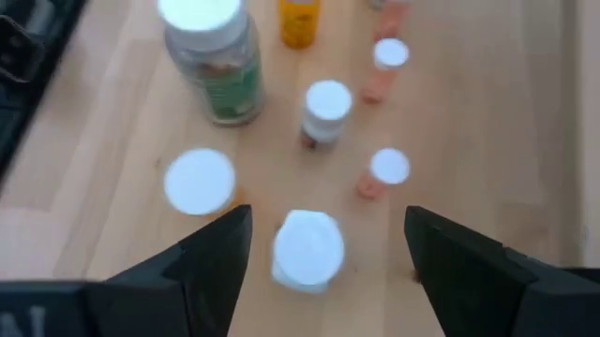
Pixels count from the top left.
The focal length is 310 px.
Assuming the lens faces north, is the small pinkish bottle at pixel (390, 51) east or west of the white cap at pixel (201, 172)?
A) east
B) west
A)
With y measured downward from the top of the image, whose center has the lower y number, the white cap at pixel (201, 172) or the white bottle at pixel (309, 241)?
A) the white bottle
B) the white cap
B)
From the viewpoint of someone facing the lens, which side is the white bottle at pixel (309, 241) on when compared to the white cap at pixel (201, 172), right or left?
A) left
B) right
A)
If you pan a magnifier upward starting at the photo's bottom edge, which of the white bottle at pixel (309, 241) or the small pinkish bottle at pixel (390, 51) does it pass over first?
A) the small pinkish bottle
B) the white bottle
B)
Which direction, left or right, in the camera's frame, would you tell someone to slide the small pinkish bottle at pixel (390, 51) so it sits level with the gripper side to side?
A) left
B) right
A)
